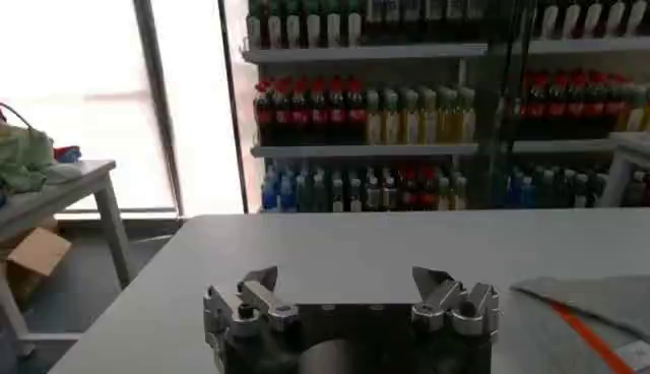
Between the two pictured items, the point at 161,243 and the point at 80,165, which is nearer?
the point at 80,165

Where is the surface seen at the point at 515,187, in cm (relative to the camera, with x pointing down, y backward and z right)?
(-1.6, -136.0, 77.2)

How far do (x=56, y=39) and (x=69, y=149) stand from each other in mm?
1308

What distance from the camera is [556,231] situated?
0.52 meters

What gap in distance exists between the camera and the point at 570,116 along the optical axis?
1.27m

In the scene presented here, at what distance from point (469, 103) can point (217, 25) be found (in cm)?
136.0

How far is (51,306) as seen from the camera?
1608 mm

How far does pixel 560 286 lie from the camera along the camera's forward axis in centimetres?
40.1

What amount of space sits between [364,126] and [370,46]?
293 mm

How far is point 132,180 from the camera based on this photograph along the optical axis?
2.16m

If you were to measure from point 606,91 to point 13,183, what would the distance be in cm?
185.4

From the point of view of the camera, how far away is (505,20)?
1.09 m

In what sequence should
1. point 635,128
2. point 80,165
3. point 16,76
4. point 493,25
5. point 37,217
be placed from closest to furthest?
point 37,217, point 80,165, point 493,25, point 635,128, point 16,76

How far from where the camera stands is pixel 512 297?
1.258 ft

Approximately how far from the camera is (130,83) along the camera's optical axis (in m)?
1.94

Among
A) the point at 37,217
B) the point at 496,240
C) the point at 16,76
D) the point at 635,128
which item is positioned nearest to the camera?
the point at 496,240

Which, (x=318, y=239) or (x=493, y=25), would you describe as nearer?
(x=318, y=239)

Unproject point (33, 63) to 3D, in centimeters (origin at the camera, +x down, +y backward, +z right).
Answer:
(-73.3, -191.2, -168.2)

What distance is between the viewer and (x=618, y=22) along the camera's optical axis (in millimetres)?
1179

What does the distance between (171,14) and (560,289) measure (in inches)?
81.32

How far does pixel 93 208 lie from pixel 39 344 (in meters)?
1.21

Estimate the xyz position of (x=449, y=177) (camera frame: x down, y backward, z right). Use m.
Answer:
(-0.059, -1.424, 0.524)

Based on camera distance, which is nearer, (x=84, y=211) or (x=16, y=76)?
(x=16, y=76)
